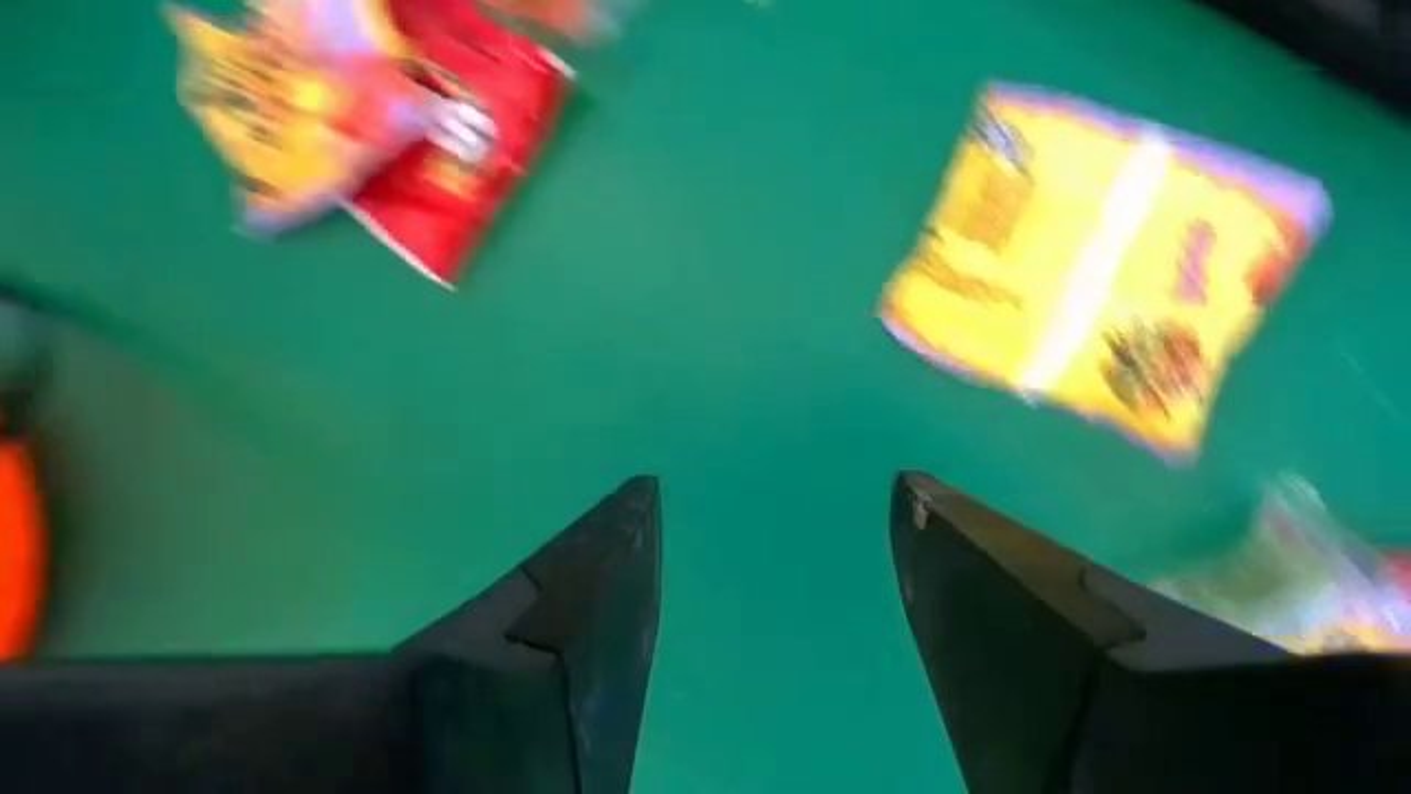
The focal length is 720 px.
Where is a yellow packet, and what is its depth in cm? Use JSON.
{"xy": [1105, 263], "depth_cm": 17.5}
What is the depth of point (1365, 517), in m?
0.169
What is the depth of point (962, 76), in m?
0.189
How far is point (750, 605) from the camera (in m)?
0.197
